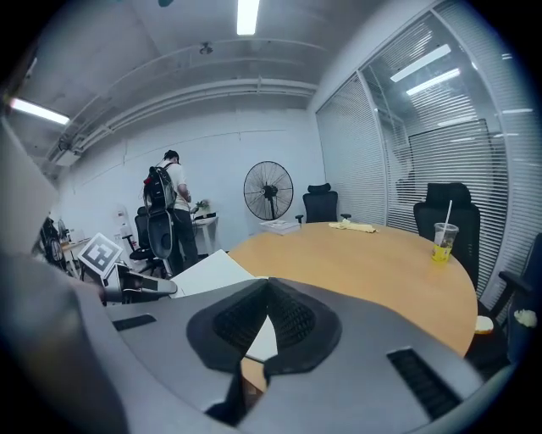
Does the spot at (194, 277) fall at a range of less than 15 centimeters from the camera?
no
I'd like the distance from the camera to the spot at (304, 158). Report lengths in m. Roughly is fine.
Roughly 2.12 meters from the viewpoint.
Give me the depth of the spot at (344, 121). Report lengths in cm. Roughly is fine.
It's about 132 centimeters away.
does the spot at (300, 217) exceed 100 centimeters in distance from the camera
yes
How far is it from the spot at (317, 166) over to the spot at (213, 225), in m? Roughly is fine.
Best guess: 2.09 meters.
